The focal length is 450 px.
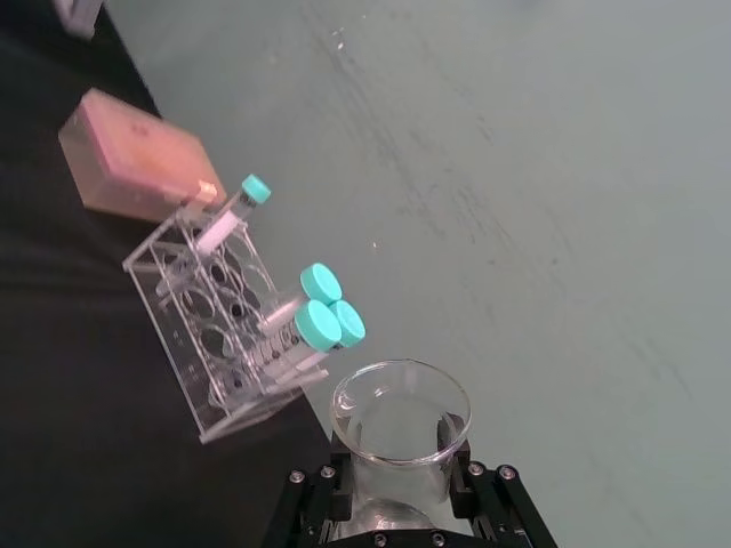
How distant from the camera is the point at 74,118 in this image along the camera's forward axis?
14.61 inches

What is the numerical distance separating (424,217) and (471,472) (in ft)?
1.902

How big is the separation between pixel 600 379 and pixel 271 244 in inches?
22.14

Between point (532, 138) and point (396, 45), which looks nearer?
point (532, 138)

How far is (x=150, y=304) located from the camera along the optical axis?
353 mm

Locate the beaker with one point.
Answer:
[400,414]

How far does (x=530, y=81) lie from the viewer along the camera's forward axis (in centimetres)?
63.1

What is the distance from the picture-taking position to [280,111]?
81.3cm

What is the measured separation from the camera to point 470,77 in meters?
0.667

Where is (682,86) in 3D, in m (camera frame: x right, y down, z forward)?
(0.395, -0.235, 0.554)

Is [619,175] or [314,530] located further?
[619,175]

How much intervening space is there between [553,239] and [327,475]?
56.2 centimetres

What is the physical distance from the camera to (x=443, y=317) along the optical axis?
67.6 cm

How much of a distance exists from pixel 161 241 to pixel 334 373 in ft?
1.518

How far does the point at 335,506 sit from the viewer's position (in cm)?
12.8

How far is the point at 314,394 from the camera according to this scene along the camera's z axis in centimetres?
76.6

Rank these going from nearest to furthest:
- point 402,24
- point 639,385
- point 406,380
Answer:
point 406,380 < point 639,385 < point 402,24

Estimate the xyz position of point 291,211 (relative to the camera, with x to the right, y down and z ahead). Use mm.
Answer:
(-129, -112, 796)
